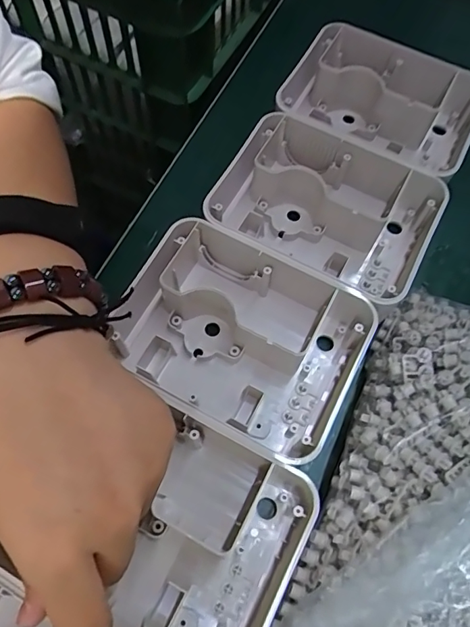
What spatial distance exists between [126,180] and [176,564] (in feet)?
1.450

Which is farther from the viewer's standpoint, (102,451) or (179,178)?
(179,178)

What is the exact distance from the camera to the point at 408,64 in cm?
33.7

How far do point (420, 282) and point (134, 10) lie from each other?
0.889 feet

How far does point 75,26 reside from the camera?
381mm

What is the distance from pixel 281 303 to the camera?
0.294m

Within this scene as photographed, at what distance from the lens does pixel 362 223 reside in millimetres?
289

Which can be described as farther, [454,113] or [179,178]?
[179,178]

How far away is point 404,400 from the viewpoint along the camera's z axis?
0.764 feet

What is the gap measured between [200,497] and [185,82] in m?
0.304

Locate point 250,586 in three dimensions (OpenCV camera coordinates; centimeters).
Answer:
(0.8, 13.3, 22.9)

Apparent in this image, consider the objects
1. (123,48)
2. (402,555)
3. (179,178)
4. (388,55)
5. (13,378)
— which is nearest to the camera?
(13,378)

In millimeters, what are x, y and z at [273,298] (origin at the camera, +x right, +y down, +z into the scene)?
(24, -10, 295)

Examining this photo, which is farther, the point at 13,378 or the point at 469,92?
the point at 469,92

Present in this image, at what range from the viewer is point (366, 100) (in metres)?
0.335

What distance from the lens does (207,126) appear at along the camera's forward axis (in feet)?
1.307

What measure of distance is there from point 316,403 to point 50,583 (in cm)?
16.0

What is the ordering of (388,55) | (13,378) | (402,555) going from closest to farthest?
(13,378) < (402,555) < (388,55)

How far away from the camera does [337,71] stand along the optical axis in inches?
12.60

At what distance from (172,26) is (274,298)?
0.666 feet

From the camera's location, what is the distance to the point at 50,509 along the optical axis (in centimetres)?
15.5

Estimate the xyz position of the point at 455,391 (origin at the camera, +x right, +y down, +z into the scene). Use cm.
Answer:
(10.6, 3.7, 22.5)

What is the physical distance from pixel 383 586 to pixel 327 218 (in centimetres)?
20.7
